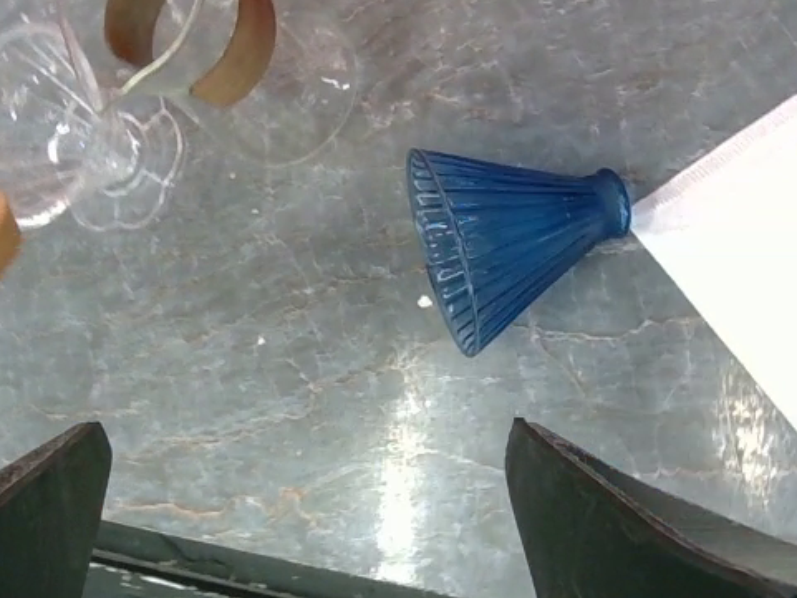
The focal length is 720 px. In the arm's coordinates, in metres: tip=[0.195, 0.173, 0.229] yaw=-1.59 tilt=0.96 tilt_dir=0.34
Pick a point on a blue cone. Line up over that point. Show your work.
Blue cone: pixel (511, 221)
Going straight down, the gripper lands at: (513, 386)
Offset right in the picture ≈ 0.011 m
Offset up in the picture ≈ 0.070 m
Picture right, in the arm's axes = (cos(yaw), sin(yaw)) = (cos(-1.59), sin(-1.59)) = (-0.019, -1.000)
Picture up, in the arm's axes = (-sin(yaw), cos(yaw)) = (1.000, -0.019)
Move = offset right × picture right + offset up × picture up = 0.011 × (-0.019, -1.000) + 0.070 × (1.000, -0.019) = (0.070, -0.012) m
Target = tip + move = (0.195, 0.173) + (0.070, -0.012) = (0.265, 0.161) m
Distance to move = √(0.070² + (-0.012)²) = 0.071 m
Lined up before the move (within 0.02 m)? 0.071 ≥ 0.02, so no
